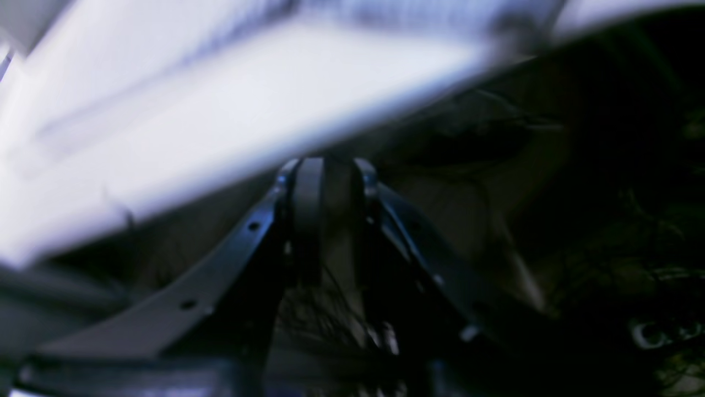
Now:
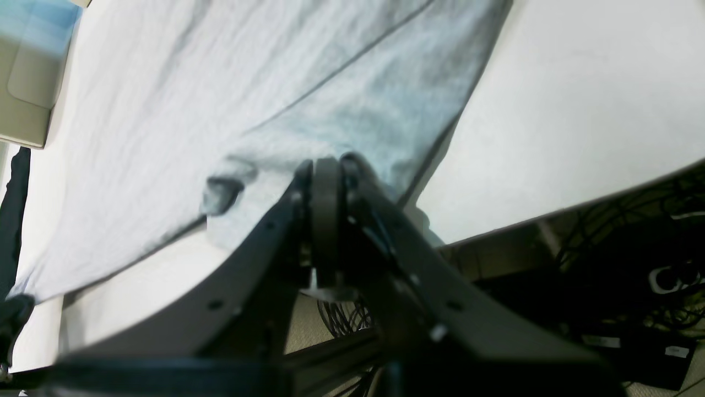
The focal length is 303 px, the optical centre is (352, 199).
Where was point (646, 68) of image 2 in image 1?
out of view
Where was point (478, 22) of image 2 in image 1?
out of view
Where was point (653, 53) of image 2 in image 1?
out of view
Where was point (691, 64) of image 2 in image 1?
out of view
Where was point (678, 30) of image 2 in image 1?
out of view
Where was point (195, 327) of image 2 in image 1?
on the gripper
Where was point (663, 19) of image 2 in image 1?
out of view
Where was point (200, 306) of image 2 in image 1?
on the gripper
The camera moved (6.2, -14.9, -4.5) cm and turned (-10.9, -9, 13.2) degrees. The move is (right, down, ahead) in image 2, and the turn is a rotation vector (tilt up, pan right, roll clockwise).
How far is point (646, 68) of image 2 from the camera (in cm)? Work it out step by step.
In image 1: out of view, so can't triangulate
Depth: about 12.1 cm
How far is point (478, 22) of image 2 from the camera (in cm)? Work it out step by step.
In image 1: out of view, so can't triangulate
Depth: about 14.6 cm
